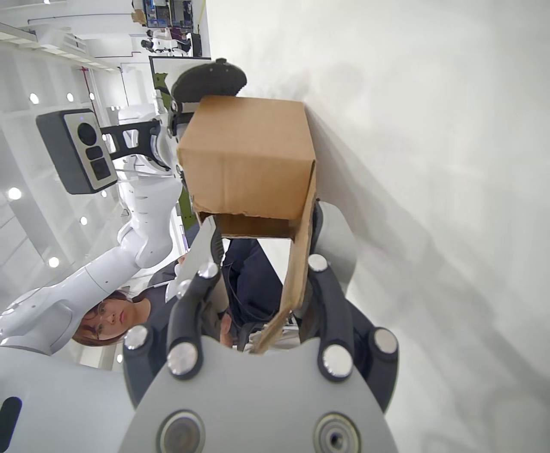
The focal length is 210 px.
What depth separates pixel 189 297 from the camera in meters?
0.075

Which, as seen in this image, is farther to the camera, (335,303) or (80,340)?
(80,340)

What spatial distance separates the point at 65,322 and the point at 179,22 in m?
5.764

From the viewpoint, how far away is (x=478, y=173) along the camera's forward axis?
0.066 m

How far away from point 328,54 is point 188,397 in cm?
17.8

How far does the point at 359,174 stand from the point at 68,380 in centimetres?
49.3

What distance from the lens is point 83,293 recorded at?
44.6 centimetres

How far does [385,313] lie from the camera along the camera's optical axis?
0.123 metres

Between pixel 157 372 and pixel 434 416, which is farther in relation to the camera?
pixel 434 416

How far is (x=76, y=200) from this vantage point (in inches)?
193.87

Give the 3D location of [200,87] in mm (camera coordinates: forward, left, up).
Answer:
(149, 50, 97)

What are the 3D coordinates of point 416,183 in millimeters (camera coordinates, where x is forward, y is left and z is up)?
(90, -68, 15)

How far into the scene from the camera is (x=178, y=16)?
3.956 metres

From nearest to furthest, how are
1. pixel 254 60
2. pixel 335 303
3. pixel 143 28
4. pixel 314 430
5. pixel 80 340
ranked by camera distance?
pixel 314 430, pixel 335 303, pixel 254 60, pixel 80 340, pixel 143 28

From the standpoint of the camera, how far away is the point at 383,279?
12.0 cm

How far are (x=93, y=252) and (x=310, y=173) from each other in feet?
22.016

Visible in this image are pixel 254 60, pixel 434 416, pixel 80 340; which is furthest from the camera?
pixel 80 340

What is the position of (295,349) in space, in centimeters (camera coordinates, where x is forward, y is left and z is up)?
(6.1, -0.9, -4.1)

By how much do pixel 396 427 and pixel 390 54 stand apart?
0.230m

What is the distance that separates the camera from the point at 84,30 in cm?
390.0

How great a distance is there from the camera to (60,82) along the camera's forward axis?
4608 millimetres

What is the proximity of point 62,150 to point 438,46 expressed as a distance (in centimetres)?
23.6

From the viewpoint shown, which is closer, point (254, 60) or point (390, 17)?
point (390, 17)
